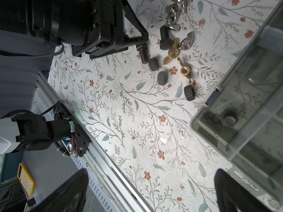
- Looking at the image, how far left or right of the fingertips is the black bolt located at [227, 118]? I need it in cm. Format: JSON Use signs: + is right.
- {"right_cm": 10.8}
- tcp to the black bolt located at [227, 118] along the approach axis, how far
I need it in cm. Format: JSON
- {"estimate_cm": 8.7}
